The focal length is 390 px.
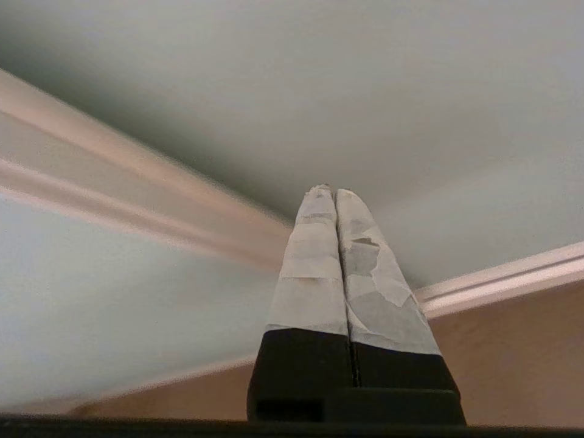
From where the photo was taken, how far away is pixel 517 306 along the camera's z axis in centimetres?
72.9

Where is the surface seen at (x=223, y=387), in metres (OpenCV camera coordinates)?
(-0.164, 0.406, 0.935)

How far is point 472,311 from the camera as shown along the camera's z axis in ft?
2.481

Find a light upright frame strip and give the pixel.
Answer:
(87,176)

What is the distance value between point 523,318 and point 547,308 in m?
0.045

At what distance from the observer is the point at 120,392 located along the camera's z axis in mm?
995

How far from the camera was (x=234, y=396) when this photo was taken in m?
0.916

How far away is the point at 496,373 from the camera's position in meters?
0.716

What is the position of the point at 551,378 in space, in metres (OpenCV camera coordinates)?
(0.463, 0.284, 0.682)

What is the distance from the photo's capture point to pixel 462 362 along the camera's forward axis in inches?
29.22

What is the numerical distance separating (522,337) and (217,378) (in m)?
0.675

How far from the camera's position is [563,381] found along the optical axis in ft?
2.212

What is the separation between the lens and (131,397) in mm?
1039

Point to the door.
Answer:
(421, 92)
